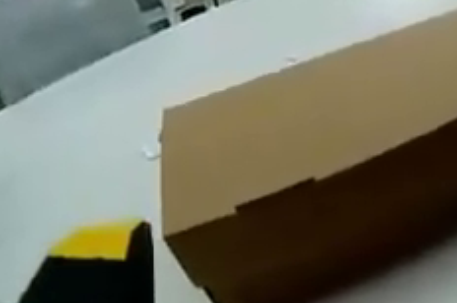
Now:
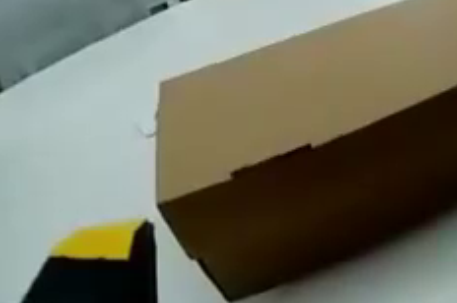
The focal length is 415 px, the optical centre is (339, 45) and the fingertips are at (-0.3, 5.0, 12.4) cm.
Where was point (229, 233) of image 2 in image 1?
[234, 263]
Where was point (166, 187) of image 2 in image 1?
[171, 220]
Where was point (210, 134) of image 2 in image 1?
[215, 165]
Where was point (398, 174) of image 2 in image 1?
[401, 203]
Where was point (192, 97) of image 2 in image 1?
[196, 125]
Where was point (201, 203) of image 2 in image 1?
[206, 235]
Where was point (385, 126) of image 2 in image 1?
[386, 163]
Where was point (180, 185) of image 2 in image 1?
[185, 219]
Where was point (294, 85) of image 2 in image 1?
[296, 121]
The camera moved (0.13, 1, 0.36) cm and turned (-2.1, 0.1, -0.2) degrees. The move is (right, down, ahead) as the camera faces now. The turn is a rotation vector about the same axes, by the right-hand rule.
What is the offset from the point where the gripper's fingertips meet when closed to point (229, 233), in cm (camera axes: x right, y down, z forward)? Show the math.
Match in image 1: (234, 263)
Lens distortion: too large to triangulate
Depth ≈ 18.7 cm
Right of the camera ≈ -5.5 cm
Down from the camera ≈ 9.4 cm
Offset = (right, down, depth) - fingertips = (-5.5, 9.4, 18.7) - (-0.3, 5.0, 12.4) = (-5.2, 4.4, 6.3) cm
Is that point where the fingertips would close? no
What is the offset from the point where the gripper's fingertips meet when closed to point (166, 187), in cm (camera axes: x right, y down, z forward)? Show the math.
Match in image 1: (171, 220)
Lens distortion: too large to triangulate
Depth ≈ 17.7 cm
Right of the camera ≈ -8.2 cm
Down from the camera ≈ 6.8 cm
Offset = (right, down, depth) - fingertips = (-8.2, 6.8, 17.7) - (-0.3, 5.0, 12.4) = (-7.9, 1.8, 5.3) cm
Is that point where the fingertips would close? no
